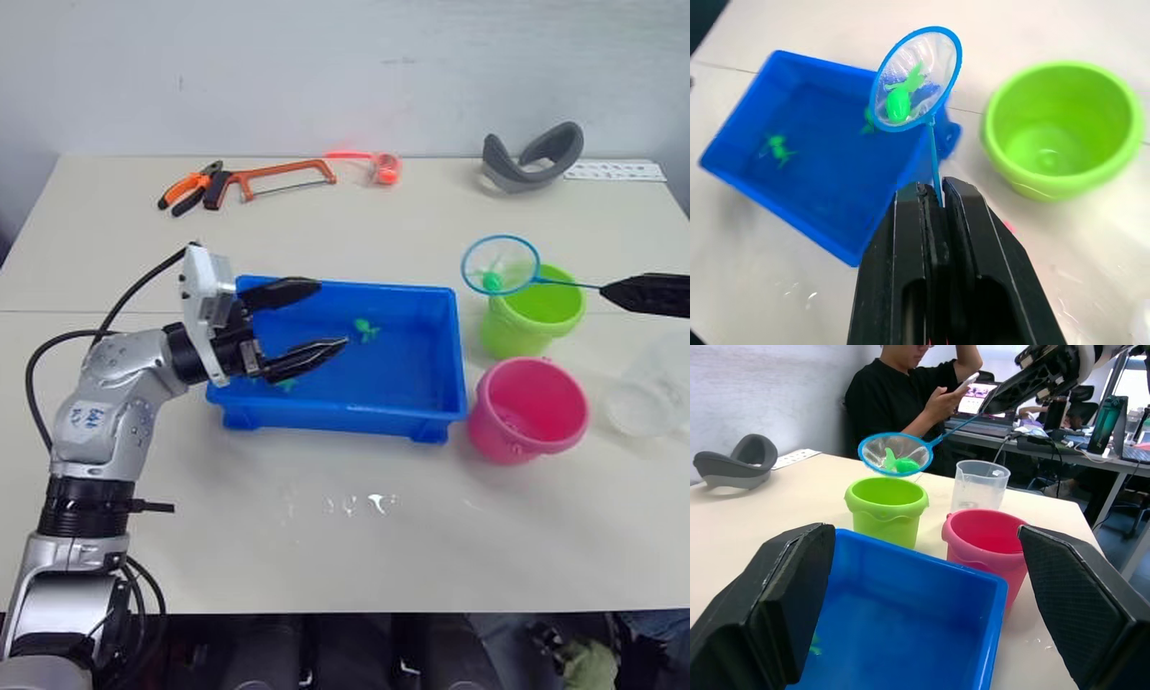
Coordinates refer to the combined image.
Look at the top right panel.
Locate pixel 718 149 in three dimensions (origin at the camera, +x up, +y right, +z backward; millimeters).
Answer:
(28, -272, -374)

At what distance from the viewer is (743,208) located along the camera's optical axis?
1.430ft

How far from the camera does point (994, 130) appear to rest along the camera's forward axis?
0.244 m

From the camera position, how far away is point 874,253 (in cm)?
6.3

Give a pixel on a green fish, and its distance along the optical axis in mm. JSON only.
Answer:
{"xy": [899, 101], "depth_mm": 183}

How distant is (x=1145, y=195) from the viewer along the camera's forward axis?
25.9 centimetres

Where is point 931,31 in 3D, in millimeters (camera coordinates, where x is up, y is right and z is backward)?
(91, 7, -184)

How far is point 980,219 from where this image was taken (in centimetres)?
6.7

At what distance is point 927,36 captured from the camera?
0.605ft

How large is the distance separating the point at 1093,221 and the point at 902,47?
0.234m

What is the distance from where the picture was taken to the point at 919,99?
181 millimetres

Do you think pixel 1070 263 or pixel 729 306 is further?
pixel 729 306

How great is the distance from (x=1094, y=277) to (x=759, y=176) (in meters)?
0.437

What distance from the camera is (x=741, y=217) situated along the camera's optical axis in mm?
429

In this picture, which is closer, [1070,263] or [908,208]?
[908,208]

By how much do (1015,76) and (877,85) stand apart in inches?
4.76

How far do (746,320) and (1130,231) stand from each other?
1.484ft

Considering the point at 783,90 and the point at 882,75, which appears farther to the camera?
the point at 783,90
